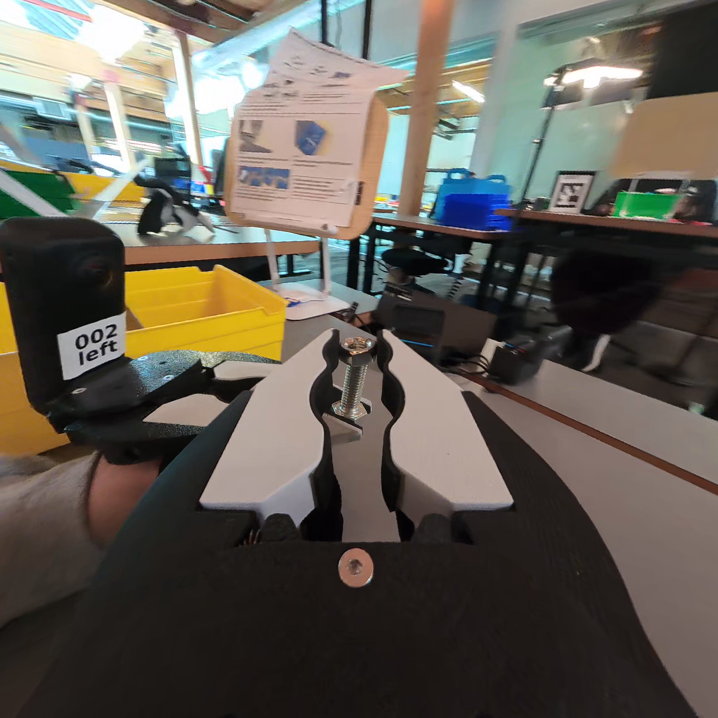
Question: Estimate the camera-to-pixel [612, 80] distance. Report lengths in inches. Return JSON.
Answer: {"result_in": 44.5}

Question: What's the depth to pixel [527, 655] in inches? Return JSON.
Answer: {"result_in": 1.6}

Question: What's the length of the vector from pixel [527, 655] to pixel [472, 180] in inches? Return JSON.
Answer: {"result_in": 88.9}

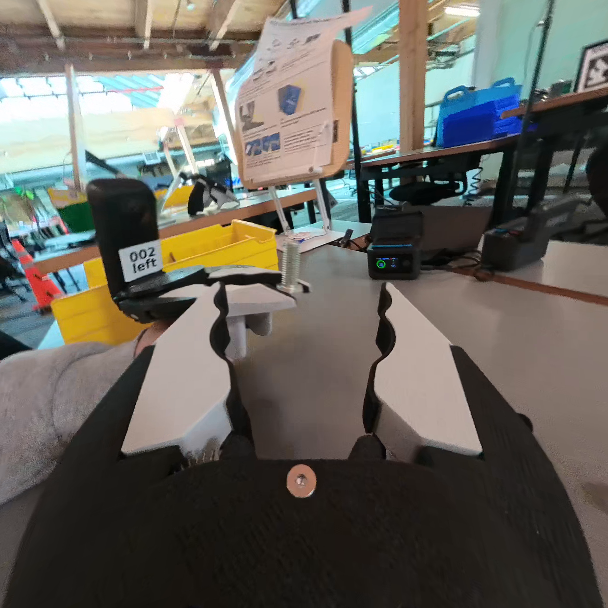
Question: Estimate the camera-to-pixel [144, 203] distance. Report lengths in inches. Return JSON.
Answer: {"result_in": 8.3}

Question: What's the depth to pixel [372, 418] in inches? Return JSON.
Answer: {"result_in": 2.9}

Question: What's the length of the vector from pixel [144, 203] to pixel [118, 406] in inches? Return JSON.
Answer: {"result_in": 7.8}

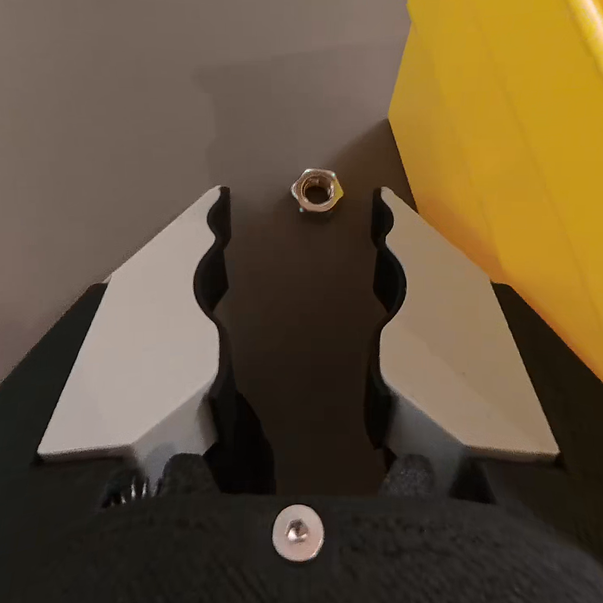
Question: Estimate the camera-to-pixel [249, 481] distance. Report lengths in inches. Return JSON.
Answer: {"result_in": 5.5}

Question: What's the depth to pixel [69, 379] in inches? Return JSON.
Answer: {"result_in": 3.0}

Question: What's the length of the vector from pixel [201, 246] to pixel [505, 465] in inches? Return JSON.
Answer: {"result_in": 2.9}

